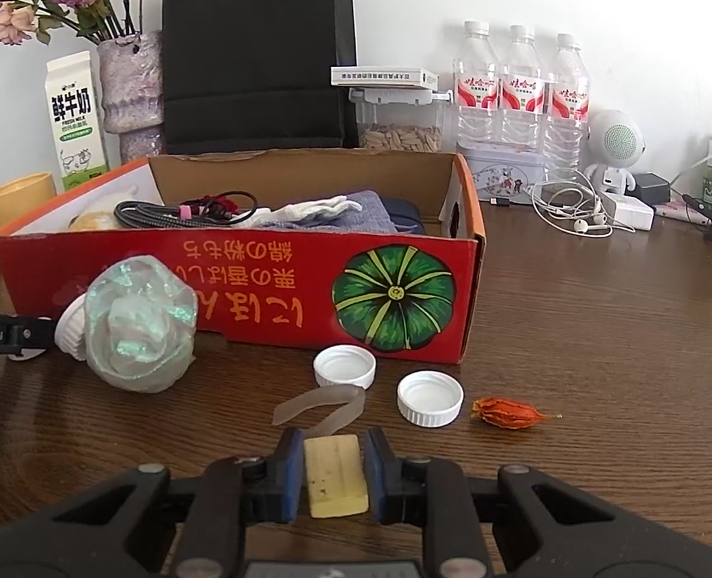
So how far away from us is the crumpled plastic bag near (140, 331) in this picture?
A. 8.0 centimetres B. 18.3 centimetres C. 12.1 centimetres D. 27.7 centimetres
B. 18.3 centimetres
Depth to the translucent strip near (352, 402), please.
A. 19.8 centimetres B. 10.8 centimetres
A. 19.8 centimetres
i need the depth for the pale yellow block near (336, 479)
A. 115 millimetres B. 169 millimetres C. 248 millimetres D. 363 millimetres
A. 115 millimetres
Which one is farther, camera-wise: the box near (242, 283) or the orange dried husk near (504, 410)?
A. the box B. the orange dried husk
A. the box
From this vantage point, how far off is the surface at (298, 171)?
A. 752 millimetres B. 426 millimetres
B. 426 millimetres
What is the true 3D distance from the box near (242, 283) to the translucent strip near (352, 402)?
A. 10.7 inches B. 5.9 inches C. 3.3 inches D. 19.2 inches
C. 3.3 inches
